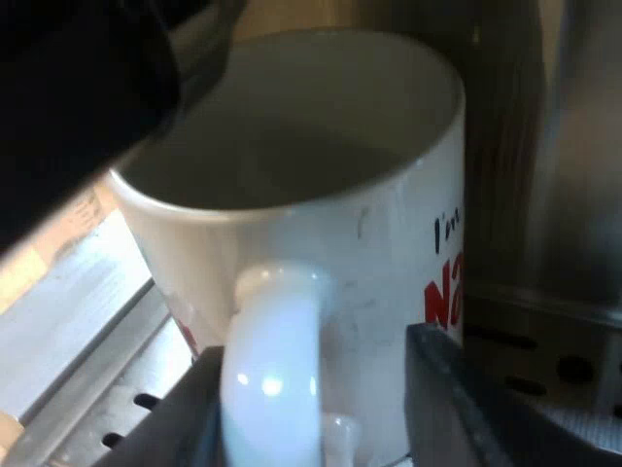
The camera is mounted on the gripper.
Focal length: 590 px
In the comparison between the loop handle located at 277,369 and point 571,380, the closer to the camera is the loop handle located at 277,369.
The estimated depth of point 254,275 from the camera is 0.111 meters.
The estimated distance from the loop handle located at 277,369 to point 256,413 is 0.008 meters.
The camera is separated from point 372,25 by 0.162 meters.
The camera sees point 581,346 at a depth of 0.186 meters.
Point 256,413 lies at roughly 0.097 meters from the camera.
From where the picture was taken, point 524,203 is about 0.179 meters away.
